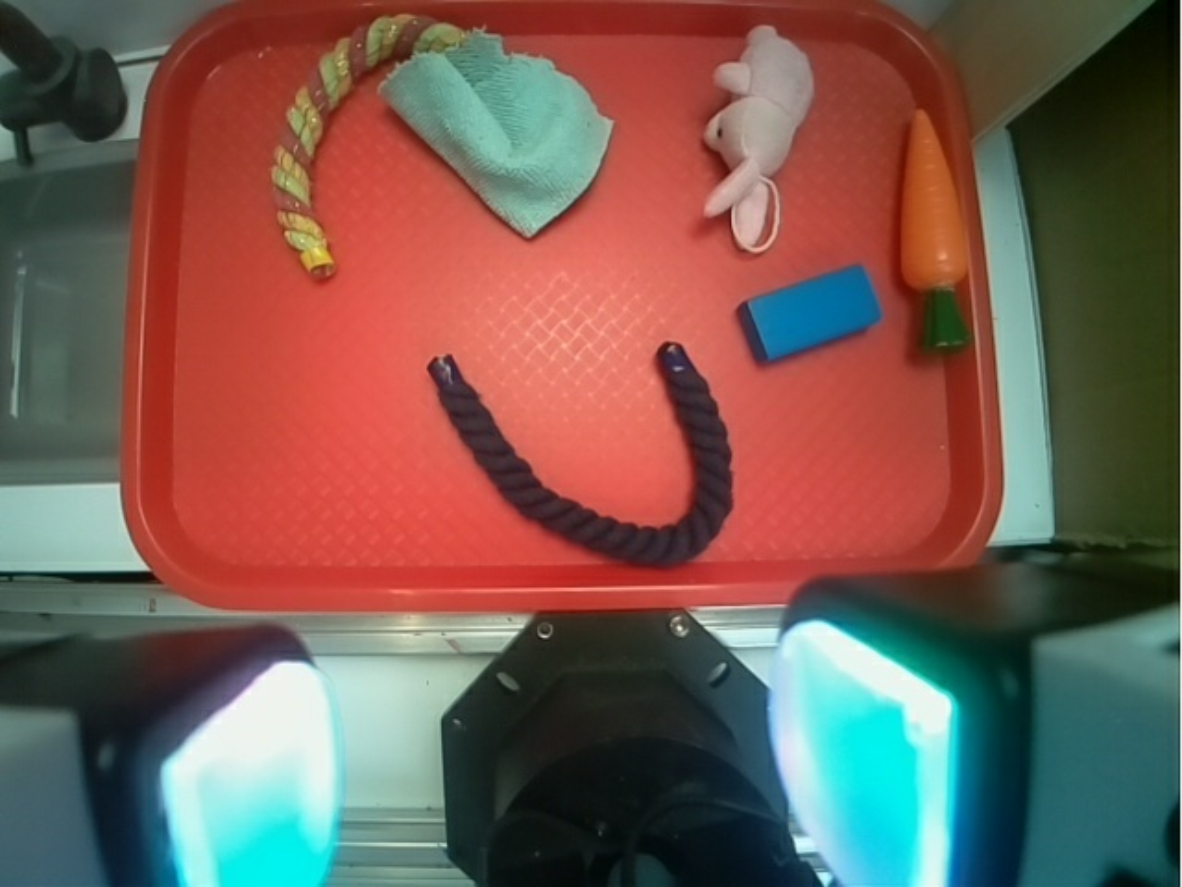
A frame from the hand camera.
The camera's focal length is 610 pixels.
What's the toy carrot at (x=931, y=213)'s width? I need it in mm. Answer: About 29 mm
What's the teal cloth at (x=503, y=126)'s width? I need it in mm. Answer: About 65 mm
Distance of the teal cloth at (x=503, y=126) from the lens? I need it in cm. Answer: About 28 cm
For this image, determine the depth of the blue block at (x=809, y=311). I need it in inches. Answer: About 11 in
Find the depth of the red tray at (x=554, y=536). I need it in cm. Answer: About 28 cm
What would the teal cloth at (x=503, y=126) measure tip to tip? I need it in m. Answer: About 0.09 m
